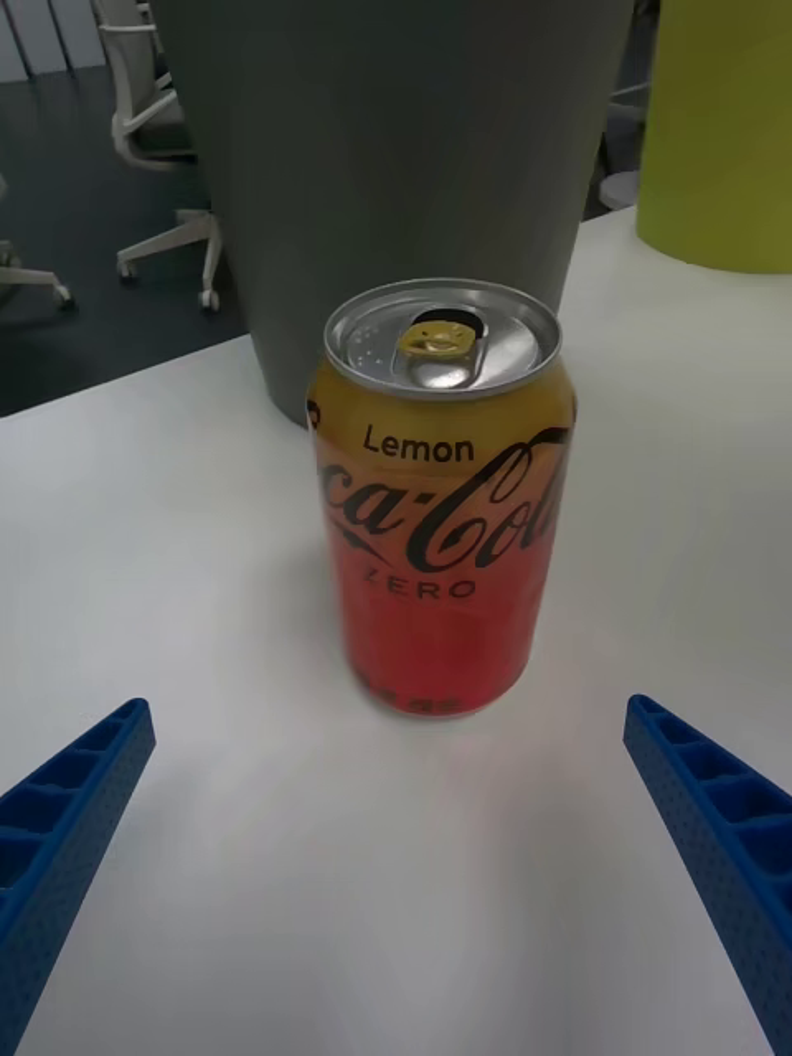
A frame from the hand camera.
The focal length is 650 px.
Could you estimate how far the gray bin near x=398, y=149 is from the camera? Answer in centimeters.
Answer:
About 21.6 cm
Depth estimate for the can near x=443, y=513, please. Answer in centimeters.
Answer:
About 14.1 cm
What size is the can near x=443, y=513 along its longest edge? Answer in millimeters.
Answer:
About 126 mm
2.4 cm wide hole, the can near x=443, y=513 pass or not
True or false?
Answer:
False
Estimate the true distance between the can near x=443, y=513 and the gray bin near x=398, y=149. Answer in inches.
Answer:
About 5.7 in
